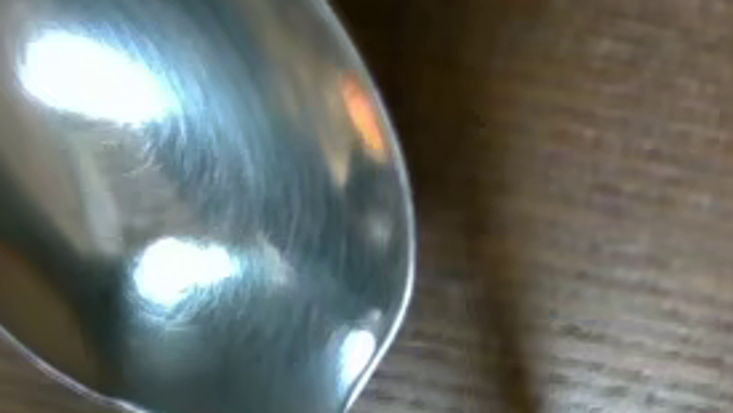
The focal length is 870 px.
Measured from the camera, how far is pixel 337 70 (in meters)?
0.077

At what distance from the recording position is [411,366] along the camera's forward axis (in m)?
0.093

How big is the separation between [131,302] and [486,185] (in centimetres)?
3.7

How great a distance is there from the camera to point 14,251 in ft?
0.272

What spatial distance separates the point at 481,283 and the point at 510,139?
0.015 metres

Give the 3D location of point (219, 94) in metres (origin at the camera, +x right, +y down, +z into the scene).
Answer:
(-0.013, -0.010, 0.077)

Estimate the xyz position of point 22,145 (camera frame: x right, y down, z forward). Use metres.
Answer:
(-0.031, -0.005, 0.079)

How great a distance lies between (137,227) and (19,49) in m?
0.019

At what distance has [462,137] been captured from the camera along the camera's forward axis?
0.279 feet

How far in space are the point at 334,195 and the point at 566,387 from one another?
35 millimetres

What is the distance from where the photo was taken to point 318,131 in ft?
0.256

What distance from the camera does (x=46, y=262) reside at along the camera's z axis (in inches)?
3.28

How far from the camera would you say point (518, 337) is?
9.2 cm

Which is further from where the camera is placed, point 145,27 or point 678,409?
point 678,409

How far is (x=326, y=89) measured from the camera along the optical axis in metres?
0.077

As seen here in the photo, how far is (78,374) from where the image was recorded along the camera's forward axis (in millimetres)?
87

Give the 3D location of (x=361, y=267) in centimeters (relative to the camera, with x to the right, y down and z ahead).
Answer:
(0.0, 0.6, 8.3)

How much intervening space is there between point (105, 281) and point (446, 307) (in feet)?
0.114
